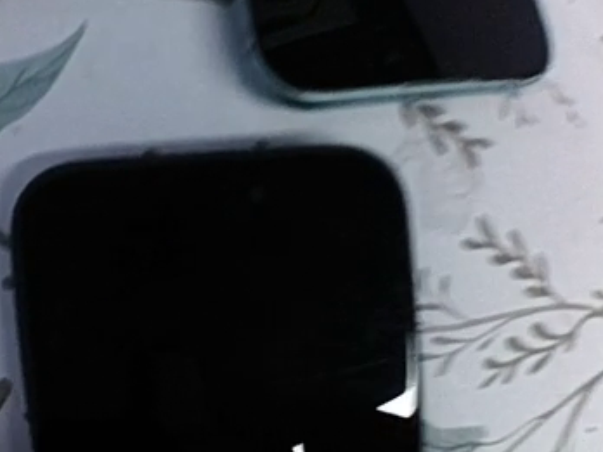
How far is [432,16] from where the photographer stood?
0.11m

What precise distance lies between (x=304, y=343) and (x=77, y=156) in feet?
0.18

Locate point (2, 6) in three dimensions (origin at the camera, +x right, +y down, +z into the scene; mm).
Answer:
(-58, -44, 100)

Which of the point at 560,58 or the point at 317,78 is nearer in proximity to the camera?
the point at 317,78

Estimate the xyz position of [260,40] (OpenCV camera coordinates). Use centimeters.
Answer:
(-0.7, -3.3, 10.3)

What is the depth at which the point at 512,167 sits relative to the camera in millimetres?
129

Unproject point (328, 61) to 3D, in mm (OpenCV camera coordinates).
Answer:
(5, -30, 106)

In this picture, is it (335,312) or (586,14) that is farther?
(586,14)

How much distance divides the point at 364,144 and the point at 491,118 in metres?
0.03

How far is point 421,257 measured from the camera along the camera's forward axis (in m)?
0.12

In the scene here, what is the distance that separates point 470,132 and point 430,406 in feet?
0.20

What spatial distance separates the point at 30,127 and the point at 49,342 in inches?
1.58

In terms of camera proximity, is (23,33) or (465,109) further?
(465,109)

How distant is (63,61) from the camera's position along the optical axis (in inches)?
4.06

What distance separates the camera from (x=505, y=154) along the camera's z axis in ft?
0.42

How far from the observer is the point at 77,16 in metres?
0.10

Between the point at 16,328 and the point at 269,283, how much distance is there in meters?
0.04

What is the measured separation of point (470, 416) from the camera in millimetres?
122

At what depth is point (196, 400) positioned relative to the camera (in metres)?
0.10

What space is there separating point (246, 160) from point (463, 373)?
0.07 meters

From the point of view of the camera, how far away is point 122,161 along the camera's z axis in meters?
0.10
